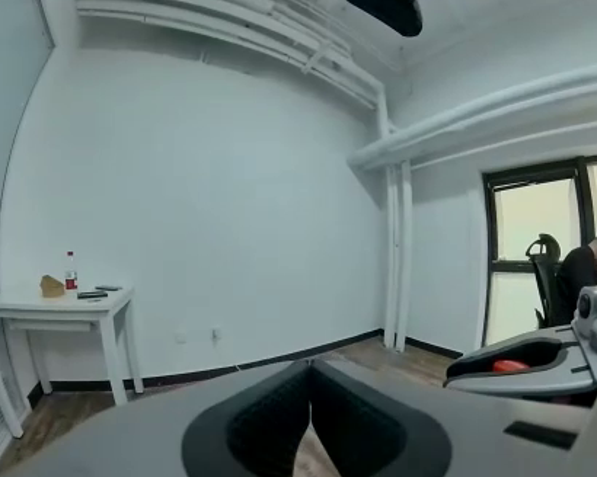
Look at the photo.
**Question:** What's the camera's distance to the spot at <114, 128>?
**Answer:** 1.24m

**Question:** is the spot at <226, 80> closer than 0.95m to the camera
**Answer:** nope

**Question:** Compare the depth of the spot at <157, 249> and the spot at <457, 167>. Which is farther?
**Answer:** the spot at <457, 167>

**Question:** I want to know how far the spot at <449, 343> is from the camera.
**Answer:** 1.75m

